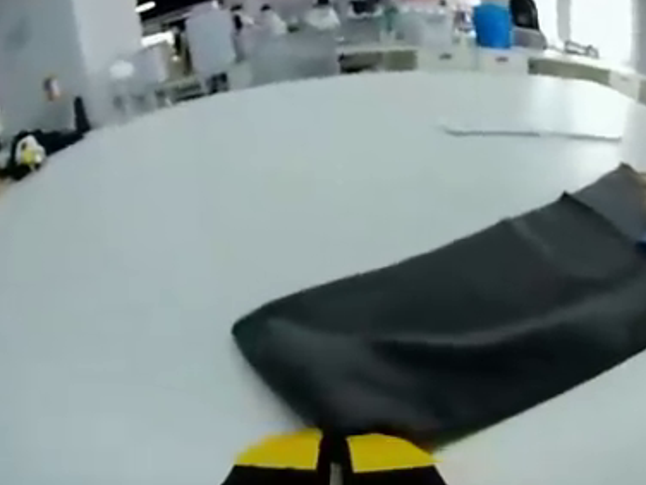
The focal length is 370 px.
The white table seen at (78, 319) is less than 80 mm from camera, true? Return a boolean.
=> False
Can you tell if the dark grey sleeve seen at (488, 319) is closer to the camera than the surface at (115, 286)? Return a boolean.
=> True
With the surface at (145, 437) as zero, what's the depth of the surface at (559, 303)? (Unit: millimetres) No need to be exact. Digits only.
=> 29
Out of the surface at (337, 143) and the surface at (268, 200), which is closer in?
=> surface at (268, 200)
